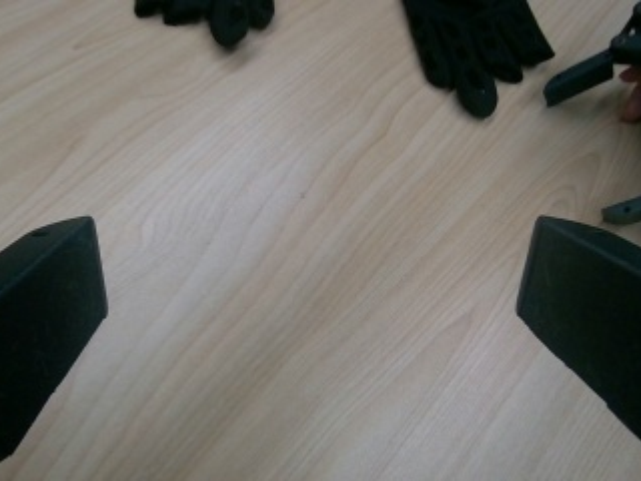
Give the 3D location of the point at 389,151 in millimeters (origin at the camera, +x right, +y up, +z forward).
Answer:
(44, 57, 284)

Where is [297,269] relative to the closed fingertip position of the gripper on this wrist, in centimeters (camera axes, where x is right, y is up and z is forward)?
(-0.8, -2.0, 13.1)

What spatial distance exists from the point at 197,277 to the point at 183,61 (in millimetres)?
156

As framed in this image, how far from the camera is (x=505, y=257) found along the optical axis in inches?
10.42

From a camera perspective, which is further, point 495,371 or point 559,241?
point 495,371

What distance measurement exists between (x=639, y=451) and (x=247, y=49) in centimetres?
32.7

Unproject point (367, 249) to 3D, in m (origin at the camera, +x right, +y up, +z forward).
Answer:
(0.026, -0.005, 0.251)

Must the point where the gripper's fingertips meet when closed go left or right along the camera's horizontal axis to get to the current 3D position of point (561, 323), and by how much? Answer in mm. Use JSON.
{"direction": "right", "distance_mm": 48}

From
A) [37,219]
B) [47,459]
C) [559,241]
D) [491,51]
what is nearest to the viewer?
[559,241]

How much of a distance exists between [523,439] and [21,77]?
1.170ft

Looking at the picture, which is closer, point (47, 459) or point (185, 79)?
point (47, 459)

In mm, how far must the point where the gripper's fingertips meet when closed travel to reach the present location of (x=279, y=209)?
147

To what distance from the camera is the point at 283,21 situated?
319mm

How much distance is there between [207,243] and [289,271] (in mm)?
48

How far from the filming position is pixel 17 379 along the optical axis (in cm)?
5.7

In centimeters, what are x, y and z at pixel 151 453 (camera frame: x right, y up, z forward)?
(-7.7, -9.7, 19.0)

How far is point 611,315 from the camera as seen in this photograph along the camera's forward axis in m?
0.072

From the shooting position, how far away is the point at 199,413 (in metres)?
0.200

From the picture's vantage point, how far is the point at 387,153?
28.3 cm

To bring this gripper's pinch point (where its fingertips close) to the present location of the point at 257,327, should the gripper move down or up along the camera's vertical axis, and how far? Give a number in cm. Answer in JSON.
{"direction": "down", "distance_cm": 4.9}

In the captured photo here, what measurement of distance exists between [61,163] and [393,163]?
0.201 m

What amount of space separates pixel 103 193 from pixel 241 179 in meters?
0.079

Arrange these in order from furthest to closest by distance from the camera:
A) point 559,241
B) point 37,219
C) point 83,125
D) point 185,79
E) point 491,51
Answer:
1. point 491,51
2. point 185,79
3. point 83,125
4. point 37,219
5. point 559,241

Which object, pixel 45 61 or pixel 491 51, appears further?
pixel 491 51

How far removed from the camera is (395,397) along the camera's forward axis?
21.9 cm

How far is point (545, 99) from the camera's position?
32.7 centimetres

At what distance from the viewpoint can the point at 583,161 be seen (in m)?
0.307
